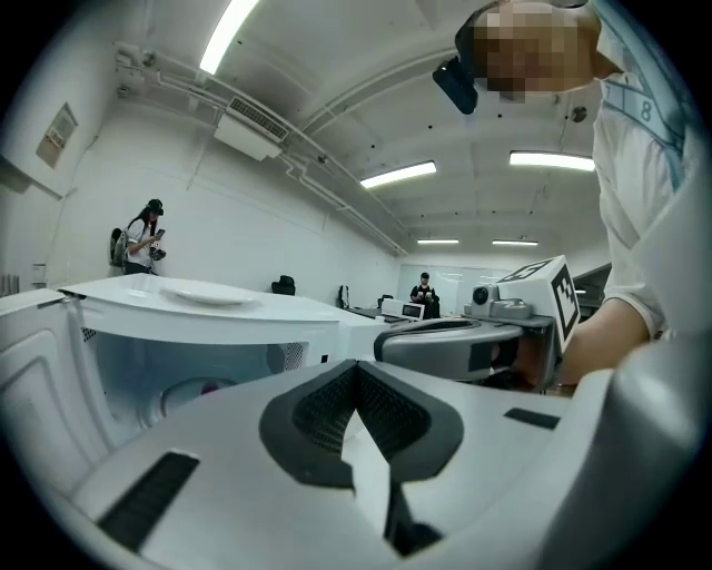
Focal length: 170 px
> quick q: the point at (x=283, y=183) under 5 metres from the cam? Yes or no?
yes
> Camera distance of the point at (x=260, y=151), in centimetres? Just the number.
192.8
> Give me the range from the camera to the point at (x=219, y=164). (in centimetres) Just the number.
179.5
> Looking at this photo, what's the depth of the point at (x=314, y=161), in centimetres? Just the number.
257.1
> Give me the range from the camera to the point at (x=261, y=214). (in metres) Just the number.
2.518
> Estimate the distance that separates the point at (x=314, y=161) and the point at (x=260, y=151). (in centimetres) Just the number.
94.9
